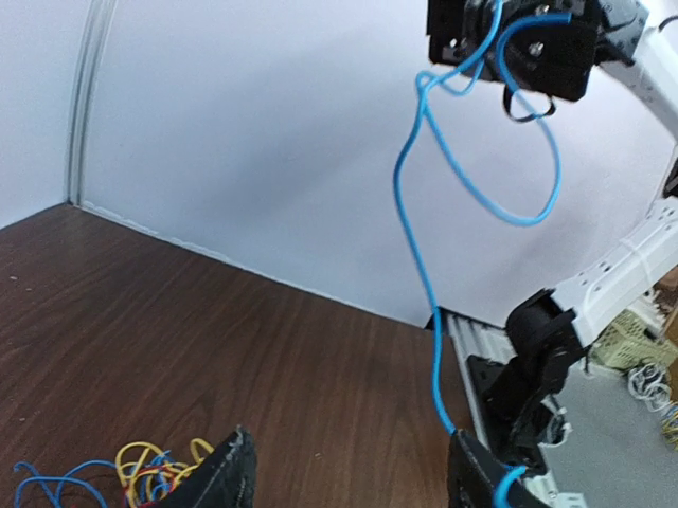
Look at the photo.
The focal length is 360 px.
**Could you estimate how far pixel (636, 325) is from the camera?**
About 74.0 cm.

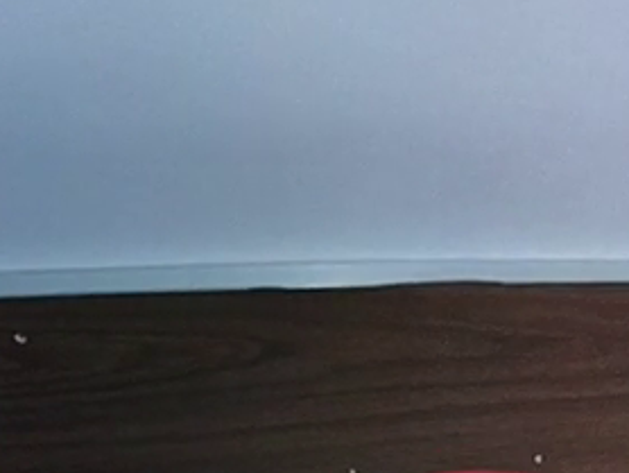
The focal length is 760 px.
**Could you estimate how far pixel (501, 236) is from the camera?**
About 52.9 cm.

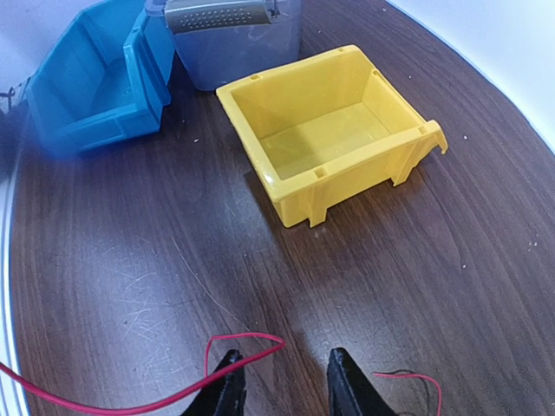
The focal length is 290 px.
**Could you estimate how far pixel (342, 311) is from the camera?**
About 21.8 cm.

